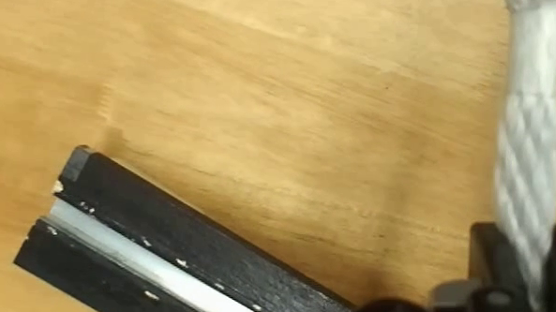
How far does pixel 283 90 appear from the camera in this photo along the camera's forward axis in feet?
1.32

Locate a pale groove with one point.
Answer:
(171, 277)

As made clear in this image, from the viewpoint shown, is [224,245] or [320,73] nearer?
[224,245]

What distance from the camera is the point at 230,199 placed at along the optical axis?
0.41 m

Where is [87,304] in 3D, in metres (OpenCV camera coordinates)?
(-0.094, 0.075, 0.364)

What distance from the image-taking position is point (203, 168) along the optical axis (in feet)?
1.35

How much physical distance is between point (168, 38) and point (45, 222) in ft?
0.40

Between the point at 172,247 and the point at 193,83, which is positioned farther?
the point at 193,83

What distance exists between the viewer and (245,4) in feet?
1.32

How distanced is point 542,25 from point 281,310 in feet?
0.75

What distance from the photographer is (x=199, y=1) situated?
15.97 inches

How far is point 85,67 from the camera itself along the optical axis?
0.42 m

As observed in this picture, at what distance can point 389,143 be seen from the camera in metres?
0.40

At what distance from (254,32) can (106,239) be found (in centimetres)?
13.9

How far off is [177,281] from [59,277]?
0.193ft

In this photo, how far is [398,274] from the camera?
0.40 metres

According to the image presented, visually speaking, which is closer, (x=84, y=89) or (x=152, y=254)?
(x=152, y=254)

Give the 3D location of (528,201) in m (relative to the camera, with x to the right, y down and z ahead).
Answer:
(0.057, 0.010, 0.150)
